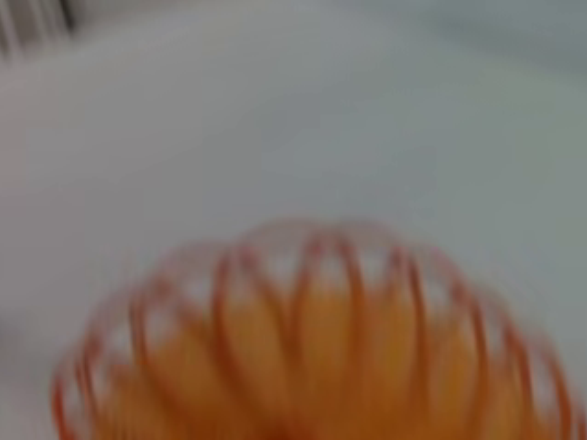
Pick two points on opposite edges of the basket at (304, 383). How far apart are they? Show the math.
Physical size ≈ 19.0 cm
Opposite edges: (54, 381), (565, 381)
Apparent size = 565 - 54 = 511 px
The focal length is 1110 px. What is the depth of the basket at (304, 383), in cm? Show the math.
Distance = focal length * physical size / apparent size = 1110 * 19.0 / 511 = 41.3 cm
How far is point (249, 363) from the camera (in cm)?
38.4
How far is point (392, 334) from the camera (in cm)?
37.9
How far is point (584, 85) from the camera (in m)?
0.632
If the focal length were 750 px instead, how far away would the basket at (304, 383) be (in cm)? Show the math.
Distance = focal length * physical size / apparent size = 750 * 19.0 / 511 = 27.9 cm
